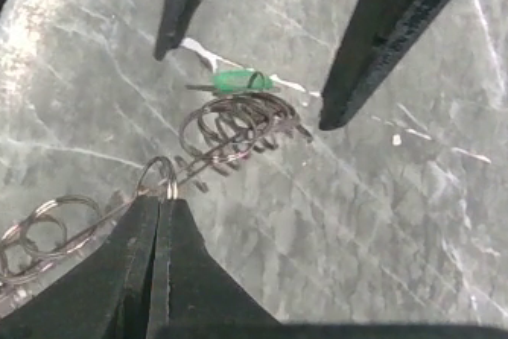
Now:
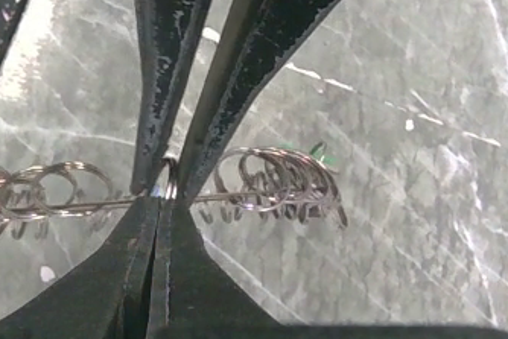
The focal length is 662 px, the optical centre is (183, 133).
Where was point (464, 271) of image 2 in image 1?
[452, 292]
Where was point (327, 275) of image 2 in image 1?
[310, 296]
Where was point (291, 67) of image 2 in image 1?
[274, 79]
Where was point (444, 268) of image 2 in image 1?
[432, 289]
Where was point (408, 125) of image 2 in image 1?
[395, 140]
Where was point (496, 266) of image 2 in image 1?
[486, 287]
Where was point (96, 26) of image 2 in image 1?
[73, 35]
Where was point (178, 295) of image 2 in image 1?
on the gripper
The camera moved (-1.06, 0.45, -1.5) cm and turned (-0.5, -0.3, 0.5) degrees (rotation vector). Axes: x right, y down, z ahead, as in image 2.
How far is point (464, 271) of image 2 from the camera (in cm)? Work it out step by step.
Match in image 1: (452, 292)
Lens distortion: small
With the camera's turn undone = (452, 292) rotated by (0.5, 0.3, -0.5) degrees = (457, 284)
Parallax in y = 284 − 271 = 13 px
Pixels from centre = 284 − 133 = 151 px
Depth = (focal length × move down − pixels from centre × move ahead) ÷ parallax = (662 × 0.45 − 151 × (-1.5)) ÷ 13 = (297.9 − (-226.5)) ÷ 13 = 524.4 ÷ 13 = 40.3 cm
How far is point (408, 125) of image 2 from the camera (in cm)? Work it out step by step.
Match in image 1: (395, 140)
Lens distortion: small
With the camera's turn undone = (395, 140) rotated by (0.5, 0.3, -0.5) degrees = (399, 132)
Parallax in x = 399 − 408 = -9 px, too small to triangulate
Depth ≈ 42.3 cm
